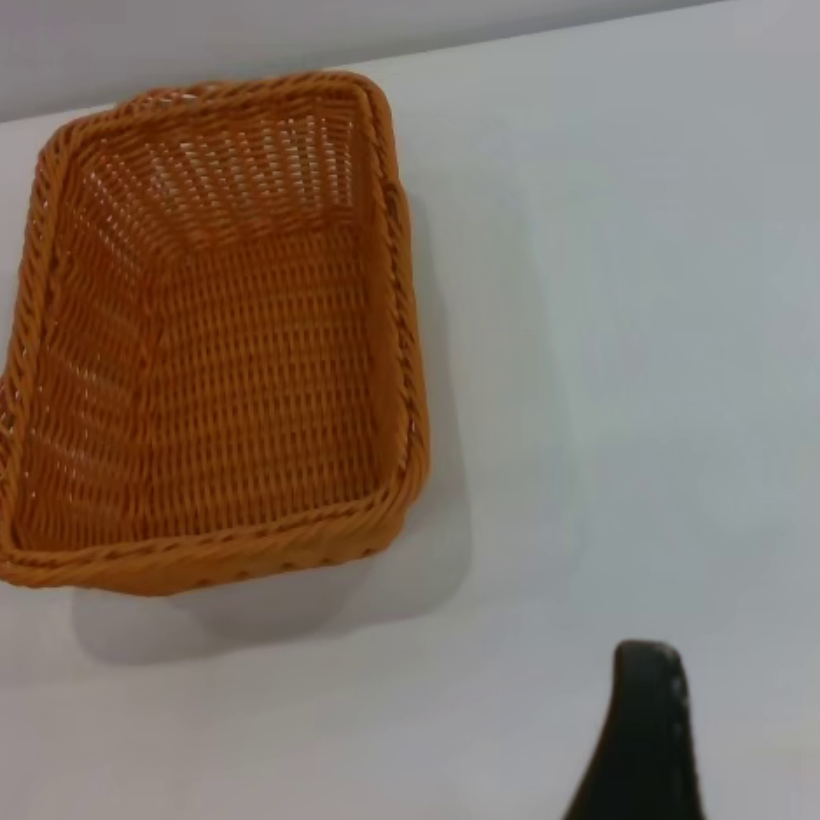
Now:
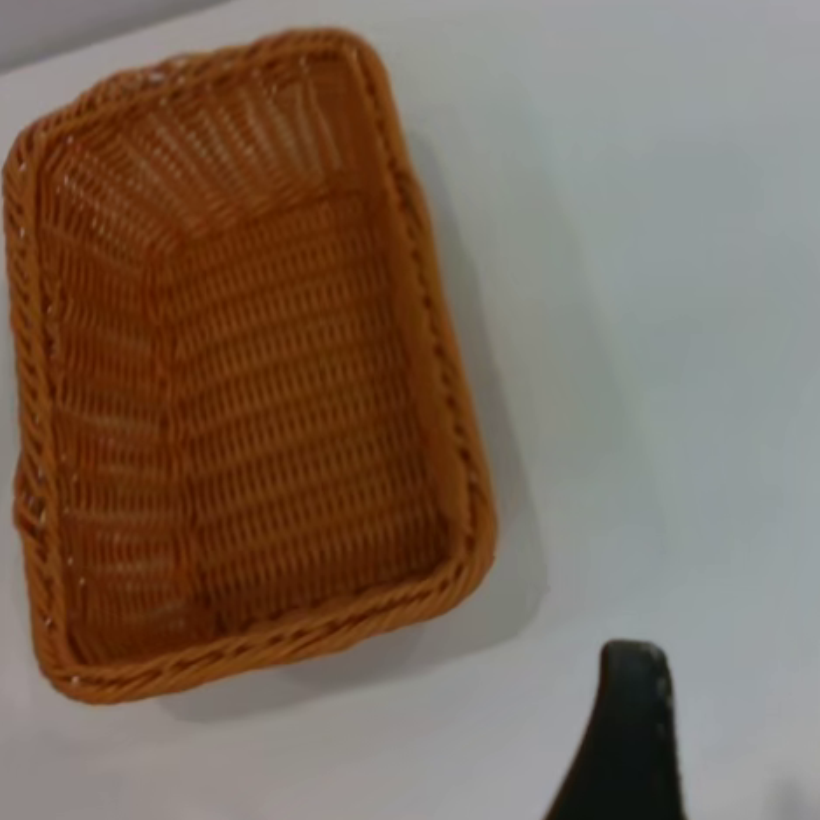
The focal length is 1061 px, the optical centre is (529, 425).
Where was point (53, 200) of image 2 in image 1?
[78, 187]
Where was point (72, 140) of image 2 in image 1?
[105, 141]
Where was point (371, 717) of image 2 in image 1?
[284, 671]
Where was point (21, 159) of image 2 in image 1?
[58, 149]
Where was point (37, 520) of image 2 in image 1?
[6, 430]
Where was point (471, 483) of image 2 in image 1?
[411, 428]
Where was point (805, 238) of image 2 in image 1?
[742, 301]
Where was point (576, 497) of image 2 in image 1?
[509, 494]
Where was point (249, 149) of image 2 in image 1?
[260, 174]
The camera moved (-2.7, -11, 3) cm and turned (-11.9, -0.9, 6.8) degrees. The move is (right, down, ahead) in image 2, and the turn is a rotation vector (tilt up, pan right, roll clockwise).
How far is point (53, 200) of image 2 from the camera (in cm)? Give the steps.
In image 1: (78, 187)
Lens distortion: small
With the camera's turn undone = (78, 187) rotated by (11.9, 0.9, -6.8) degrees = (28, 3)
Disparity in y = 3 - 200 = -197 px
Pixels from centre = 3 - 425 = -422 px
Depth = (focal length · move down - pixels from centre · move ahead) / disparity = (1061 · (-11) - (-422) · 3) / (-197) = (-11671 - (-1266)) / (-197) = -10405 / (-197) = 52.8 cm
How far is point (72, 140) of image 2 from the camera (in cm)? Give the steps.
In image 1: (105, 141)
Lens distortion: small
With the camera's turn undone = (105, 141) rotated by (11.9, 0.9, -6.8) degrees = (46, -52)
Disparity in y = -52 - 140 = -192 px
Pixels from centre = -52 - 425 = -477 px
Depth = (focal length · move down - pixels from centre · move ahead) / disparity = (1061 · (-11) - (-477) · 3) / (-192) = (-11671 - (-1431)) / (-192) = -10240 / (-192) = 53.3 cm
